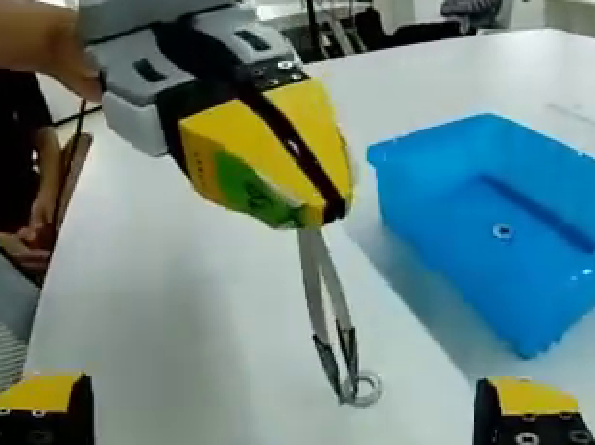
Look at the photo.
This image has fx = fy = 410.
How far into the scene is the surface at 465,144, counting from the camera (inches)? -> Approximately 11.3 inches.
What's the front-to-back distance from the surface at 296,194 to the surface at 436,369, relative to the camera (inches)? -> Approximately 3.0 inches.
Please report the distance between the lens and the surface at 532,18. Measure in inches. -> Approximately 92.5 inches.
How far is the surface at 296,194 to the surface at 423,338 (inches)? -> Approximately 5.1 inches.
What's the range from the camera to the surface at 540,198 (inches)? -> Approximately 10.0 inches.
